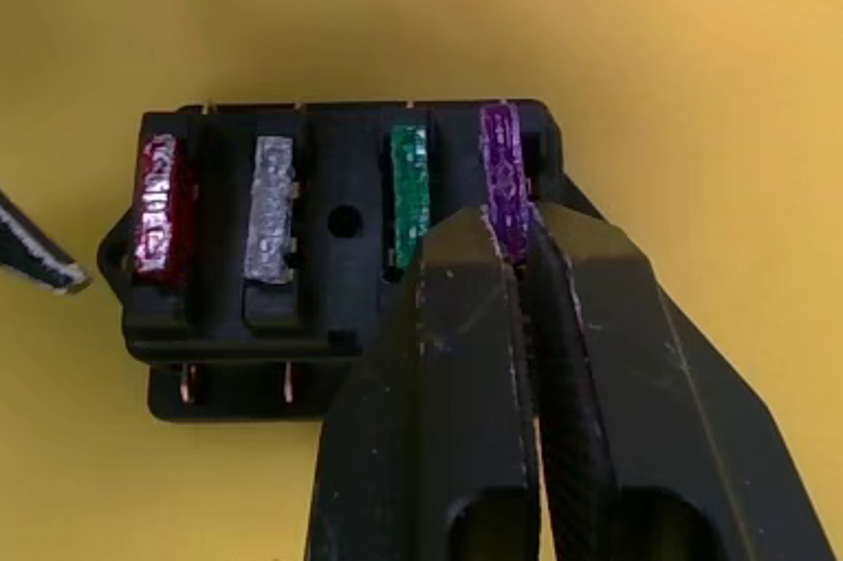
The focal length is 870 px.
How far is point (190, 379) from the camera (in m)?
0.131
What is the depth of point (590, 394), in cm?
6.7
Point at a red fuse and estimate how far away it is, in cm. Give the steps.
Location: (161, 172)
Edge pixels: (160, 282), (166, 135)
Size in pixels = √((166 - 160)² + (282 - 135)²) = 147 px
Real size ≈ 2.2 cm
Depth = focal length × real size / size in pixels = 870 × 2.2 / 147 = 13.0 cm
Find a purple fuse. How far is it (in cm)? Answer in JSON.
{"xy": [509, 205], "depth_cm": 9.9}
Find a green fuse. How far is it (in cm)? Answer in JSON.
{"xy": [406, 139], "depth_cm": 13.4}
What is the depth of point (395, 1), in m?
0.157
